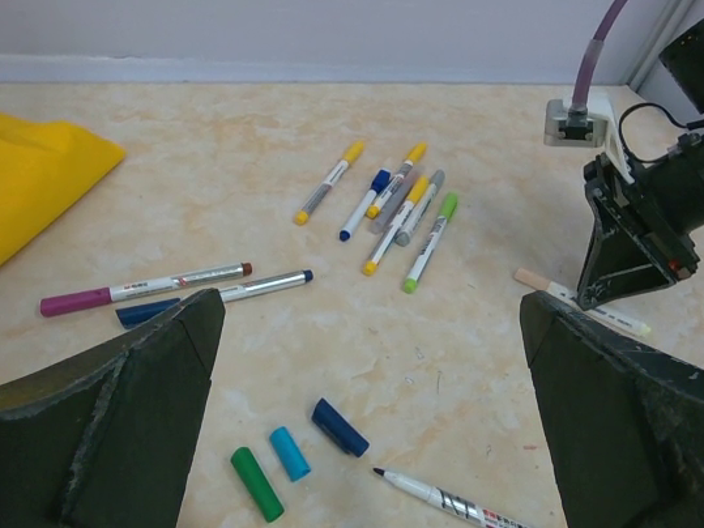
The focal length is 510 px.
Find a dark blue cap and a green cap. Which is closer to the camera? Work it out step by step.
Dark blue cap: at (327, 417), depth ≈ 31.8 cm
Green cap: at (246, 465), depth ≈ 28.4 cm
Comparison: 28.4 < 31.8
Answer: green cap
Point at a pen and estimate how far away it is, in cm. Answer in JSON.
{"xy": [448, 502], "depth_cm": 30.0}
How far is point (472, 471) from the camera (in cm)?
32.4
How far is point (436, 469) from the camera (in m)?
0.32
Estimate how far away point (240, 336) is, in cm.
35.7
